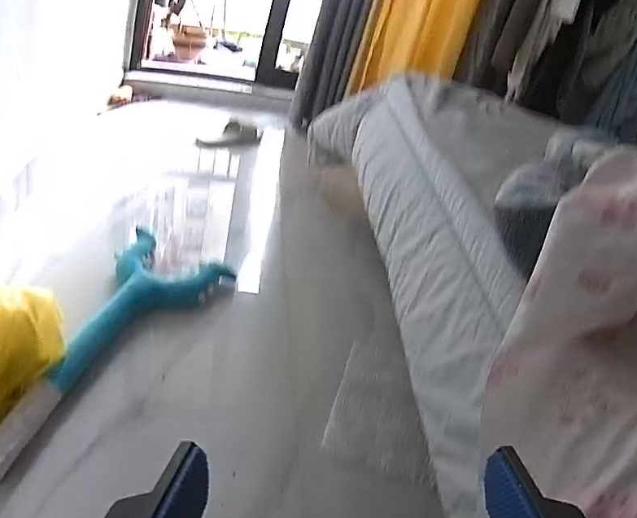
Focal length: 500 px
In this image, the depth of point [1, 449] is roughly 57 cm.
Between point [260, 485] and point [349, 242], the one more in the foreground is point [260, 485].
Point [272, 351] lies at a distance from point [248, 50] of about 215 cm.
Given point [399, 40] and point [370, 300], the farther one from the lens is point [399, 40].
The distance from the camera to point [272, 351] is 92 cm.
Point [248, 50] appears at a camera distance of 259 cm.
